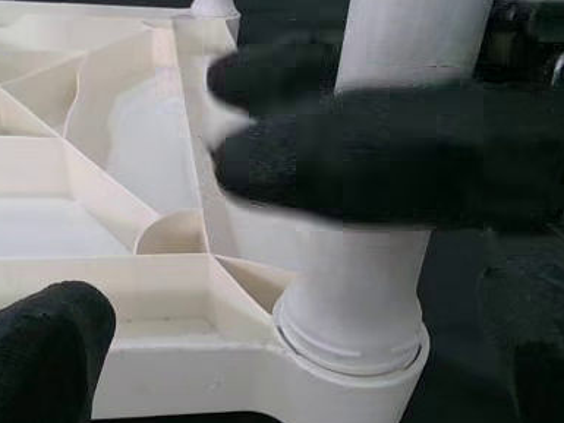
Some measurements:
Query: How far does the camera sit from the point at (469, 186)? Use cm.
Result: 12 cm, roughly.
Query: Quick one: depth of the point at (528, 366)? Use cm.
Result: 9 cm, roughly.
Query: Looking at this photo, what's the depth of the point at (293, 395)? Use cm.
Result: 19 cm, roughly.
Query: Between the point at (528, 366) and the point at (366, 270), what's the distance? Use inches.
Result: Straight line: 3 in.
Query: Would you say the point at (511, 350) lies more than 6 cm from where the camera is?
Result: yep
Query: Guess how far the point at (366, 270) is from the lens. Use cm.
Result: 17 cm from the camera.
